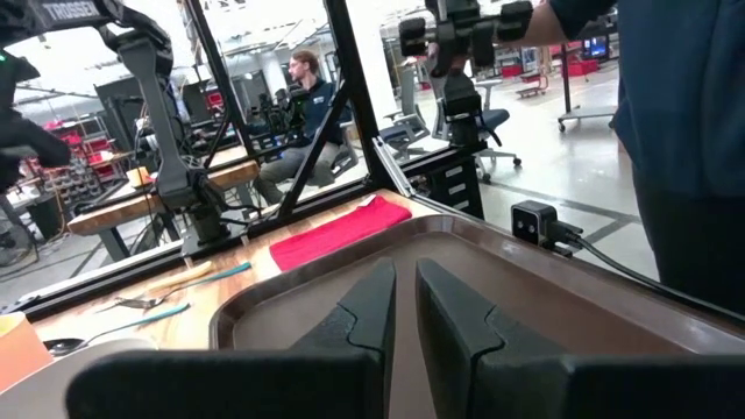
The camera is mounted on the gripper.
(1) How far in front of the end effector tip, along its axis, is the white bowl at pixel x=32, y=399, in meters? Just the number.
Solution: 0.168
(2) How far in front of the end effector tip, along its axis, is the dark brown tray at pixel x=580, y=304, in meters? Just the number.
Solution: 0.197
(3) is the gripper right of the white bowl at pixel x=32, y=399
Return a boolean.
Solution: True
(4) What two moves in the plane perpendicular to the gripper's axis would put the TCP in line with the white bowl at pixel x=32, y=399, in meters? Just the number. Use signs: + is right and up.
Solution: (-0.328, -0.225)
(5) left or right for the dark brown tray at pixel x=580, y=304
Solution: right
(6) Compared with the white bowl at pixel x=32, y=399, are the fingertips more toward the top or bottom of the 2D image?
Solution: Top
